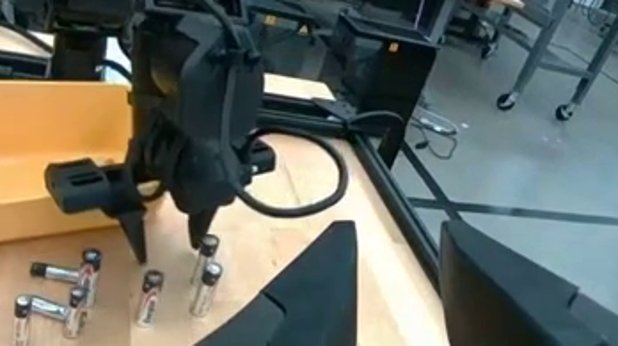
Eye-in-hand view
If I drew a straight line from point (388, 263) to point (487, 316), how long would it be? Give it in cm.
~52.7 centimetres
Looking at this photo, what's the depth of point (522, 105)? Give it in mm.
~3963 millimetres
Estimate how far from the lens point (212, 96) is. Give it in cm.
~36.4 centimetres
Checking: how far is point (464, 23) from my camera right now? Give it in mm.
~4707 millimetres
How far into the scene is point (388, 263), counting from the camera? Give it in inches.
~23.5 inches
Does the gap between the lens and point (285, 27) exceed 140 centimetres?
yes
